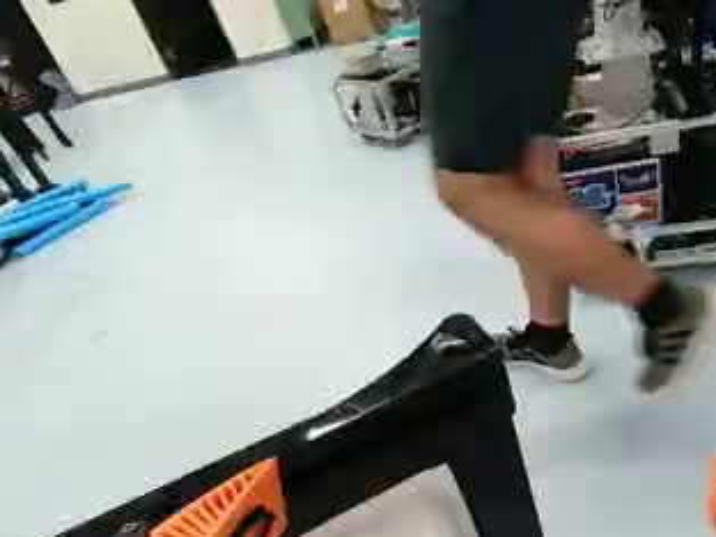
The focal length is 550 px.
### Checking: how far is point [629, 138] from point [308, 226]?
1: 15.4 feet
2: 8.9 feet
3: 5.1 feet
3: 5.1 feet

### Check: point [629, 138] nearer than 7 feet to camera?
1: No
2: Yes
2: Yes

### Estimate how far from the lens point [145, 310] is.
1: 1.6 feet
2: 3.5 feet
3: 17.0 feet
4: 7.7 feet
4: 7.7 feet

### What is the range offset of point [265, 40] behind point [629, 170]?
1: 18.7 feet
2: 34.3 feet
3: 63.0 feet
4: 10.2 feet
1: 18.7 feet

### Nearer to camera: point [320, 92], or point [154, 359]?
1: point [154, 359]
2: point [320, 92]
1: point [154, 359]

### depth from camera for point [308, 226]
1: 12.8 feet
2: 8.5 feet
2: 8.5 feet

